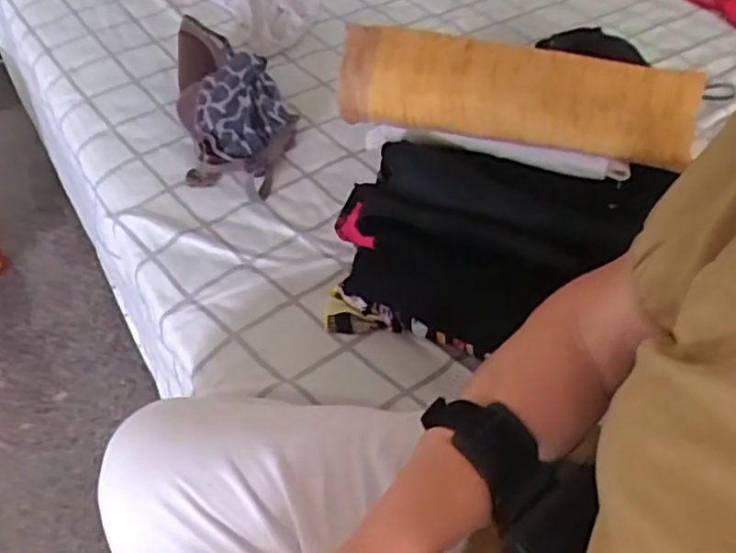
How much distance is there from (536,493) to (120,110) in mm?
672

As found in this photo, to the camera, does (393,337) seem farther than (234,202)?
No

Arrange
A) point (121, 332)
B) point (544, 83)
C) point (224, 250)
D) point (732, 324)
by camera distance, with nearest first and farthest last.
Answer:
1. point (732, 324)
2. point (544, 83)
3. point (224, 250)
4. point (121, 332)

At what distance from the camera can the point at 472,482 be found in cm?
32.9

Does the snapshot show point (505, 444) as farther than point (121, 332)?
No

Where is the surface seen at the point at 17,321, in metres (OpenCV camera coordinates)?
(-0.582, 0.074, 1.077)

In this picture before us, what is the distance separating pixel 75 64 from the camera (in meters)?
0.861

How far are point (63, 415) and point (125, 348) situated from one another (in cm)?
13.2

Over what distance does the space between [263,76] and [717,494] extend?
2.094 ft

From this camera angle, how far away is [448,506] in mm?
321

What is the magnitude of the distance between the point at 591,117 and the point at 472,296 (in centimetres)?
17.7

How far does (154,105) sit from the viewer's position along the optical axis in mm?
805

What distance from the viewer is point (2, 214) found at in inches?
48.38

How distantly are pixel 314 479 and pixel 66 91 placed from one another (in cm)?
66.0

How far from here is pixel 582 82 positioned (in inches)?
21.33

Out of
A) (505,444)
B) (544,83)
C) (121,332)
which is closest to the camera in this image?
(505,444)

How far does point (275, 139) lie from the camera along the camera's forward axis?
2.287 ft

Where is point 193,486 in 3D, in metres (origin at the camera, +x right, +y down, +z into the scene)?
(-0.109, 0.131, 0.404)

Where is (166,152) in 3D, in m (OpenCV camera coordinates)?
(-0.229, -0.142, 0.737)

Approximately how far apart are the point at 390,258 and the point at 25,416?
0.698 m

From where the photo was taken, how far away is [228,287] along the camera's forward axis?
1.987ft

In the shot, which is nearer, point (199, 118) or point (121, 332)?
point (199, 118)

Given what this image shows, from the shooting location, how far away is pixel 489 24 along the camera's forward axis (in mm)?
1001
